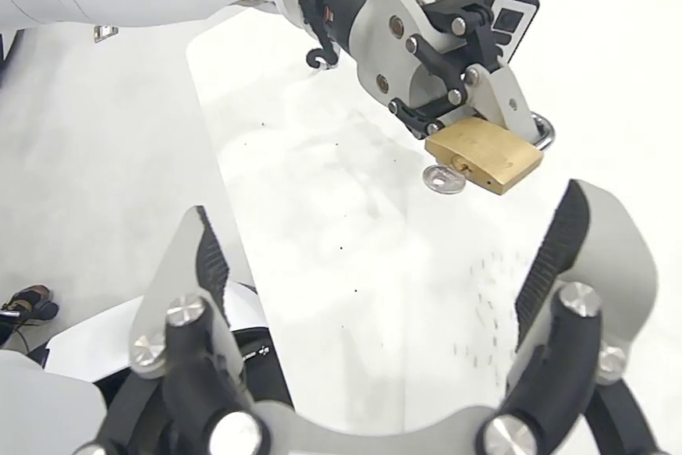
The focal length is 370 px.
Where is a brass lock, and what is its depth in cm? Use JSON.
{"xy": [488, 156], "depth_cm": 16.9}
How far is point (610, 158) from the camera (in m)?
0.354
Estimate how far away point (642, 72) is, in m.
0.382
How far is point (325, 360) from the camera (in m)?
0.335
